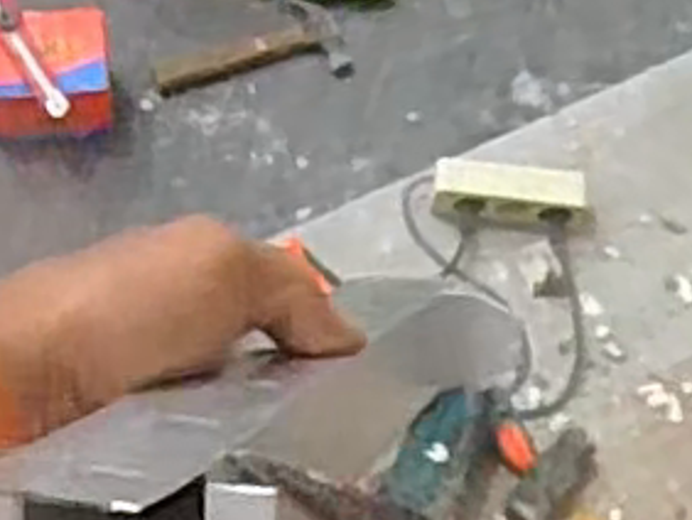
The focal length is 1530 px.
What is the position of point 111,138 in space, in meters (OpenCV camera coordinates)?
(-0.243, -0.126, 1.573)

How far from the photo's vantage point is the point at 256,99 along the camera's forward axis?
1630 millimetres

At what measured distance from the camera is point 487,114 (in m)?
1.654

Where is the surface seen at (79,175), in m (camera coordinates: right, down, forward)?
(-0.273, -0.087, 1.556)

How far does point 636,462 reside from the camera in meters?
1.522

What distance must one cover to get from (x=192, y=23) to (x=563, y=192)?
0.435 meters

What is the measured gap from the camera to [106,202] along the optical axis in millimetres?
1557

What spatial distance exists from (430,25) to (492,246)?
0.298 m

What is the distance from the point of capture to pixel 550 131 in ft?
5.332

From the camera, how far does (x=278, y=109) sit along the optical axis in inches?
64.33

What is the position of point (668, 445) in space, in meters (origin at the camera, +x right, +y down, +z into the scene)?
(0.314, 0.180, 1.534)

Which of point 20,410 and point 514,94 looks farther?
point 514,94

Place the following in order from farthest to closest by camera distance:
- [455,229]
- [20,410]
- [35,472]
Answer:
[455,229], [20,410], [35,472]

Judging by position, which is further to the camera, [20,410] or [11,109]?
[11,109]

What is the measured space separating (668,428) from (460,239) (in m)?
0.275

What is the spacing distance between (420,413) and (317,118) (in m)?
0.390

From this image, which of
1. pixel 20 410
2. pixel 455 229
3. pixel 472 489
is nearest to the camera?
pixel 20 410

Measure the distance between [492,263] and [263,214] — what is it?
23.7cm

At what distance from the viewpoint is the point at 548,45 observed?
1699 mm

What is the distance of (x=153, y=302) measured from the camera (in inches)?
14.19

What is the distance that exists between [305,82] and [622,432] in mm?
492

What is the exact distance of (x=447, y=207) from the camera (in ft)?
5.167

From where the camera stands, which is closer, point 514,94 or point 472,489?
point 472,489
